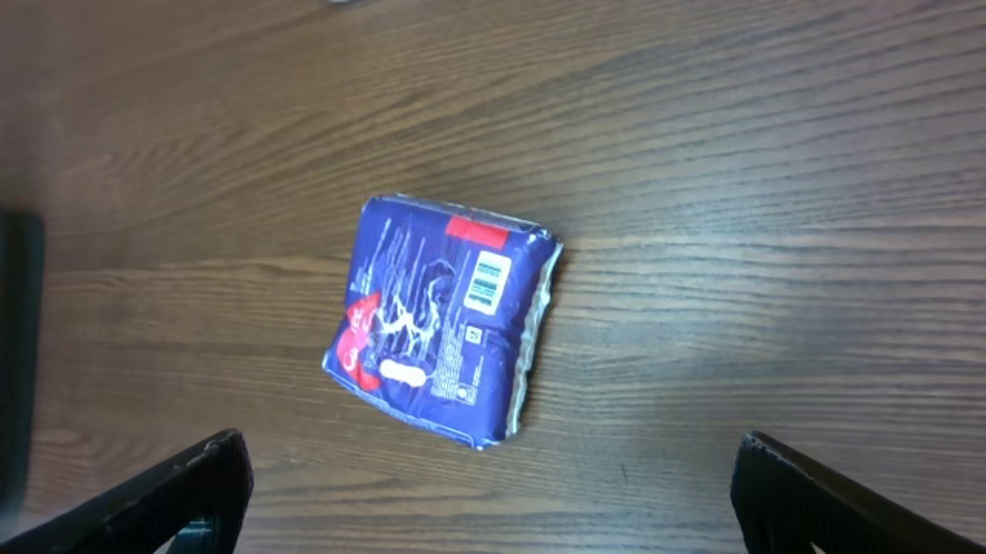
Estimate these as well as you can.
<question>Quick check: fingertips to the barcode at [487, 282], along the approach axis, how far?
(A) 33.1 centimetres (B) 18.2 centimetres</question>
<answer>B</answer>
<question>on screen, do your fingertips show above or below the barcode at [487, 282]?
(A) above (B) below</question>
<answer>B</answer>
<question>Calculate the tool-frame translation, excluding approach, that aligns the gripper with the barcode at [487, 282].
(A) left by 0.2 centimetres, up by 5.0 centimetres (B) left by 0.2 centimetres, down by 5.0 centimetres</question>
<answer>B</answer>
